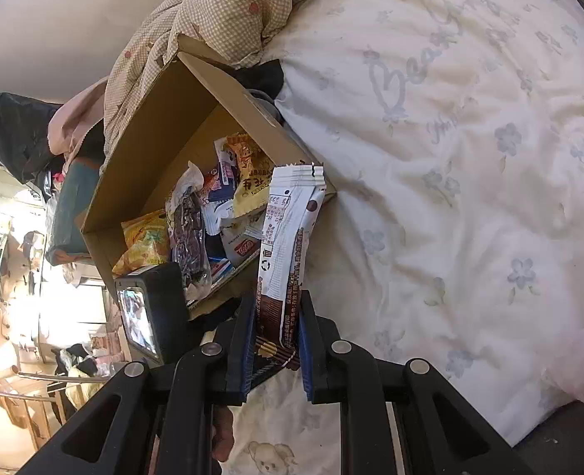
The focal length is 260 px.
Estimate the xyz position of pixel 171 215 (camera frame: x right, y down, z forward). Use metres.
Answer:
(-0.143, -0.026, 0.282)

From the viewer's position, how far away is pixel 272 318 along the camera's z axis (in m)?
0.107

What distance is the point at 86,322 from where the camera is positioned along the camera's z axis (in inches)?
74.75

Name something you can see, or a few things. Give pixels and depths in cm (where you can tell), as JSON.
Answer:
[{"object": "white flowered bed sheet", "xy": [474, 165], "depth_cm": 15.0}, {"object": "cardboard box", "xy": [169, 124], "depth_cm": 24.7}, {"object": "checked quilt", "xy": [228, 7]}]

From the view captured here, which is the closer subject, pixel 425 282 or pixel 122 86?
pixel 425 282

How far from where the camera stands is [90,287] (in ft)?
7.255

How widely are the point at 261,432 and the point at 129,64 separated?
0.803 metres

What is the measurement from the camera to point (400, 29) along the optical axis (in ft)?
0.622

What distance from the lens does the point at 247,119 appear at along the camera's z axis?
174 millimetres

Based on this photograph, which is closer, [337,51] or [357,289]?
[357,289]

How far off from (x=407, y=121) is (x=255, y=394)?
31.7 cm

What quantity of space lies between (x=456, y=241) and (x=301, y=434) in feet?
0.746

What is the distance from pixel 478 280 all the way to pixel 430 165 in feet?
0.306

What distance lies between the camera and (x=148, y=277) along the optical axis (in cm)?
13.2

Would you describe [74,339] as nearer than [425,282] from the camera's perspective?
No

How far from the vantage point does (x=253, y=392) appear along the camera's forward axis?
0.836ft

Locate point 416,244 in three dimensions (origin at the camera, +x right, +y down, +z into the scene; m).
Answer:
(0.093, 0.005, 0.177)

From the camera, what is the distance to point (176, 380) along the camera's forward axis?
0.193 ft
